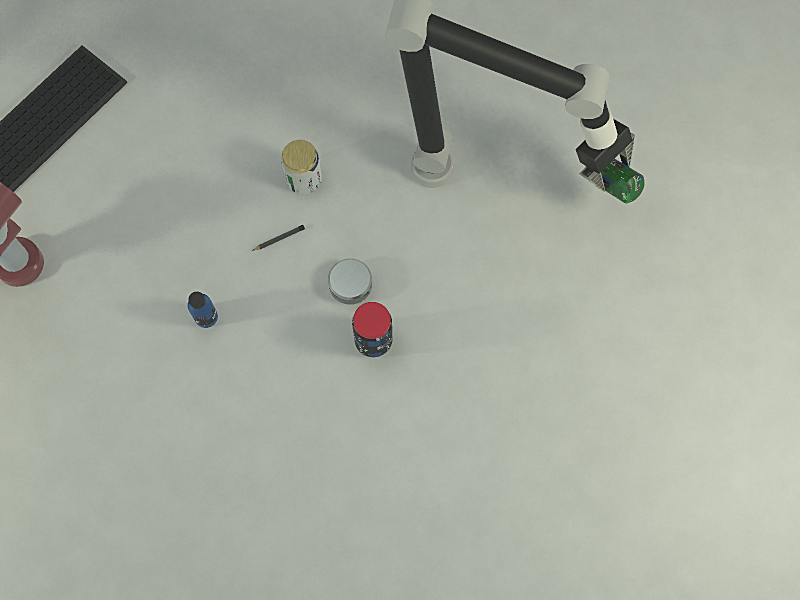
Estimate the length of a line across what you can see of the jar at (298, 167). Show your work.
Actual size ≈ 6.9 cm
Endpoints: (284, 170), (319, 163)
Apparent size = √((319 − 284)² + (170 − 163)²) = 36 px
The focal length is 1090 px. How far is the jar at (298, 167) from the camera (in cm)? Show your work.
Distance from the camera = focal length × actual size ÷ apparent size = 1090 × 6.9 ÷ 36 = 208.9 cm
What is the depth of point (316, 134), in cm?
221.7
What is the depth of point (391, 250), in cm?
213.7
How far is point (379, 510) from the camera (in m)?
1.977
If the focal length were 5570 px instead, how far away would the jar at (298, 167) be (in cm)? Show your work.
Distance from the camera = focal length × actual size ÷ apparent size = 5570 × 6.9 ÷ 36 = 1067.6 cm
